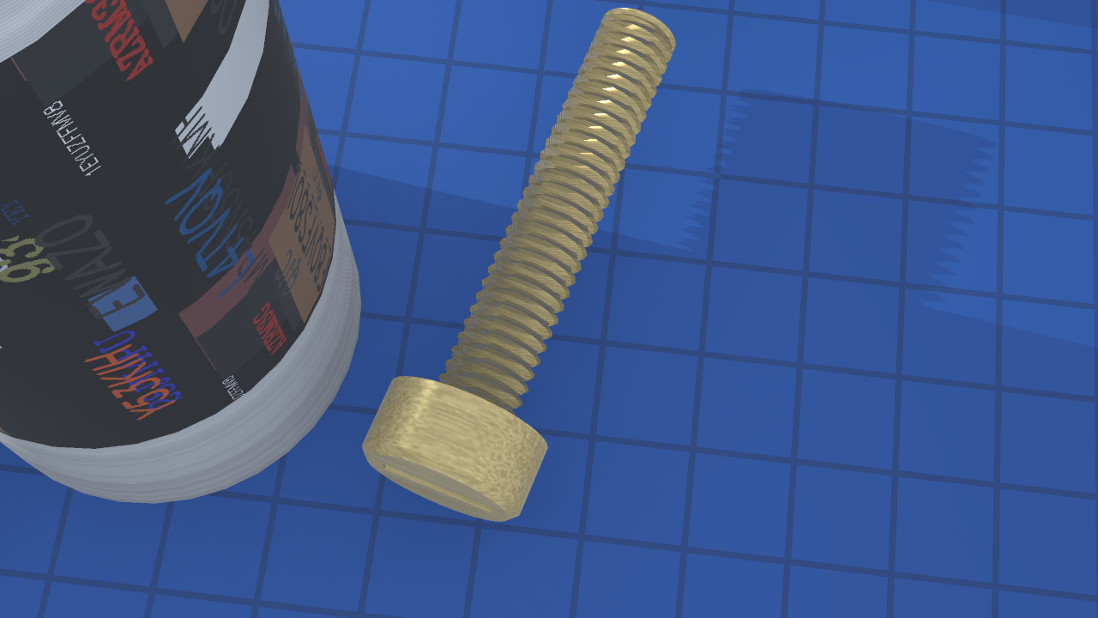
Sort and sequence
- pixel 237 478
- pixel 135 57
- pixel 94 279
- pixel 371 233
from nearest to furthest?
pixel 135 57 → pixel 94 279 → pixel 237 478 → pixel 371 233

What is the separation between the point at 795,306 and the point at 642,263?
0.03 meters

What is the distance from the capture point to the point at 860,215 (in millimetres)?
295

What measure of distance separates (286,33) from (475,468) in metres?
0.08

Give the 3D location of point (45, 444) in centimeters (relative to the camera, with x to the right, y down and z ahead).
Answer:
(-8.0, 2.2, 23.5)

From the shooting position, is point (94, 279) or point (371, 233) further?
point (371, 233)

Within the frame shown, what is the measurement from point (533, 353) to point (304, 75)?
84mm

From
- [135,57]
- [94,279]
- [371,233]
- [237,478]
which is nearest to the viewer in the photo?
[135,57]

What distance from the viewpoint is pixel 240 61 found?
6.90 inches

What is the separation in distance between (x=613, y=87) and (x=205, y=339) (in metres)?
0.10

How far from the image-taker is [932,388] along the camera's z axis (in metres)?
0.28

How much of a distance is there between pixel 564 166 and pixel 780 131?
5.2 cm

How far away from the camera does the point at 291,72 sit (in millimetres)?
203

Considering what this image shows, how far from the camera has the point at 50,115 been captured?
0.15 metres

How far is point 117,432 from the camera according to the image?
0.23m

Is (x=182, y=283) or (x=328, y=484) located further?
(x=328, y=484)

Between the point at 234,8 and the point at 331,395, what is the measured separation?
0.12 m

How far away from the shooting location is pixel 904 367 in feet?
0.93

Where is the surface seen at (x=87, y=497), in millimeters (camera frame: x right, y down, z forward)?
(-86, 35, 274)

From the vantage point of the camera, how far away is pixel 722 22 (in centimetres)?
31.0

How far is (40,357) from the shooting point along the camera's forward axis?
0.19 meters

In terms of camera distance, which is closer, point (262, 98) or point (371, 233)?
point (262, 98)

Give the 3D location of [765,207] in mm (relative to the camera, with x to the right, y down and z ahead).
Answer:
(43, -20, 296)
